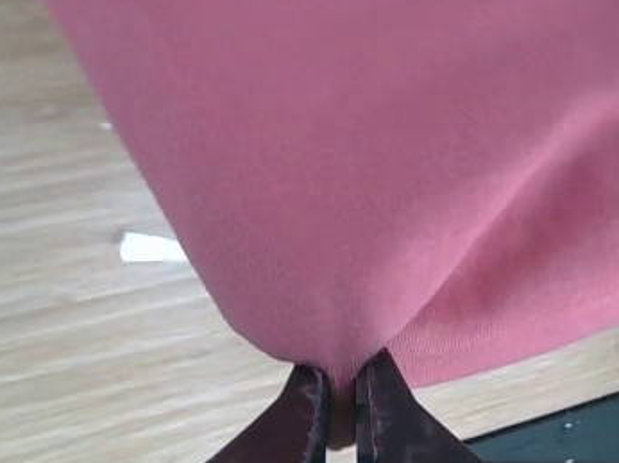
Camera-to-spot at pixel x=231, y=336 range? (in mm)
313 mm.
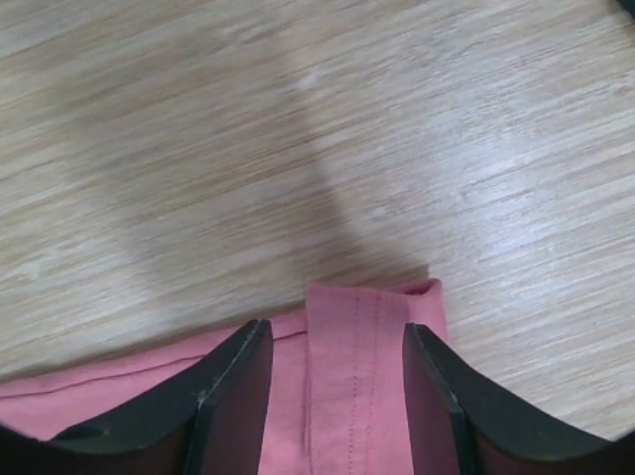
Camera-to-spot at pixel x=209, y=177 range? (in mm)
160 mm.
